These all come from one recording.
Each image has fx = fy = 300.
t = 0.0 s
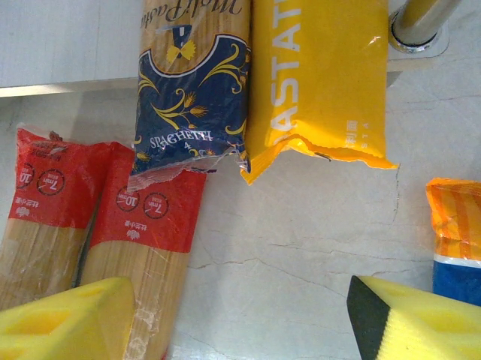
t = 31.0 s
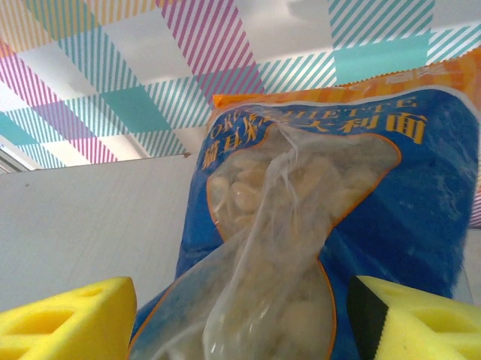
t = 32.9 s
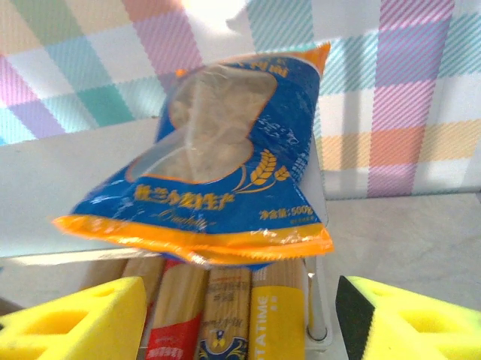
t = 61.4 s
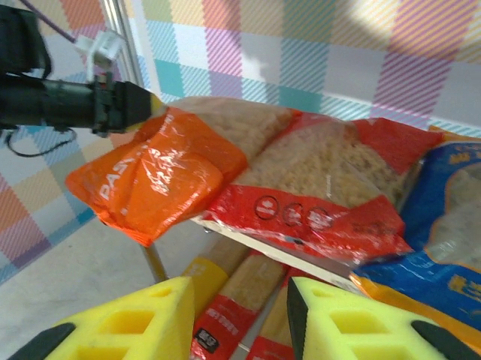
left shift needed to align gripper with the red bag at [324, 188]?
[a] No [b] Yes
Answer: [a] No
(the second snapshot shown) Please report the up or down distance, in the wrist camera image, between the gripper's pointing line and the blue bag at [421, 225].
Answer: 4 mm up
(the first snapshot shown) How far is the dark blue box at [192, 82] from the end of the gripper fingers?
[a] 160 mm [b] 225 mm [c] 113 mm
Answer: [c] 113 mm
